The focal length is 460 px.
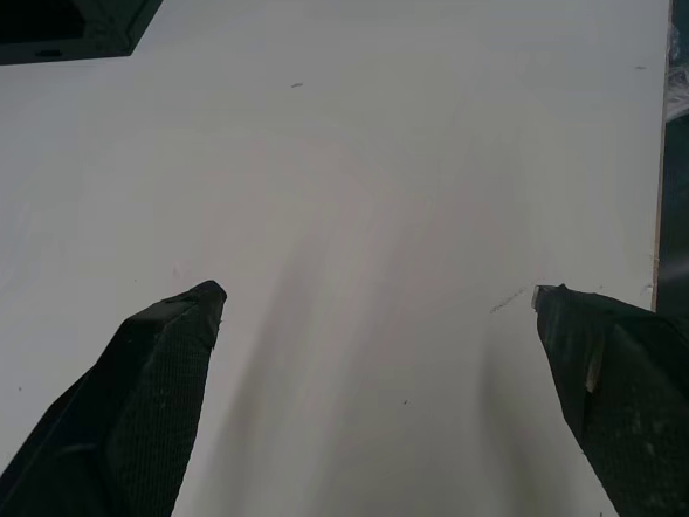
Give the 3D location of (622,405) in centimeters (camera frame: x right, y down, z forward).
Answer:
(4.2, 2.2, 7.0)

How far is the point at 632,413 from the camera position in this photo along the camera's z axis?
0.224 feet

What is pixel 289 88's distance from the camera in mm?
245

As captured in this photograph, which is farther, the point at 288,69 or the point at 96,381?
the point at 288,69

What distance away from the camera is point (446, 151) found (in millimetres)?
204

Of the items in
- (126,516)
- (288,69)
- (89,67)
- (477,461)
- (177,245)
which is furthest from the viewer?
(89,67)

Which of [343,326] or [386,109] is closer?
[343,326]

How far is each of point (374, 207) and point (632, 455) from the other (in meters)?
0.139

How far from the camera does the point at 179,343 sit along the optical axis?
7.9 centimetres

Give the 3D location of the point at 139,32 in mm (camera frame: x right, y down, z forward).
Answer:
(-136, -151, 306)

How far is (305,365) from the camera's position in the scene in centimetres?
16.4

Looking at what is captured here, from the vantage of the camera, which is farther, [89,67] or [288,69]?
[89,67]

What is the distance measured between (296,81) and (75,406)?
22.0cm

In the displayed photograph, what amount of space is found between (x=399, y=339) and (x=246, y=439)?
0.061m

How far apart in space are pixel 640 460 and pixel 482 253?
11.3 centimetres

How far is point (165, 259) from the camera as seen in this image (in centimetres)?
20.2

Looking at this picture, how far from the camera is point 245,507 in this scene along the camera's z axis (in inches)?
5.54

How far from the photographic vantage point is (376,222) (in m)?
0.191

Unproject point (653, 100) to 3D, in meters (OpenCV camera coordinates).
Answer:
(0.134, -0.069, 0.201)

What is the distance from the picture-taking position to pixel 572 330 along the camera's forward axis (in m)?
0.084

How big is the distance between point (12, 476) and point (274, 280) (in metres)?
0.132

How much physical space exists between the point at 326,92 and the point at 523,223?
12.1cm

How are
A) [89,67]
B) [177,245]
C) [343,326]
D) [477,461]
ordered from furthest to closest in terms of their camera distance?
[89,67] → [177,245] → [343,326] → [477,461]
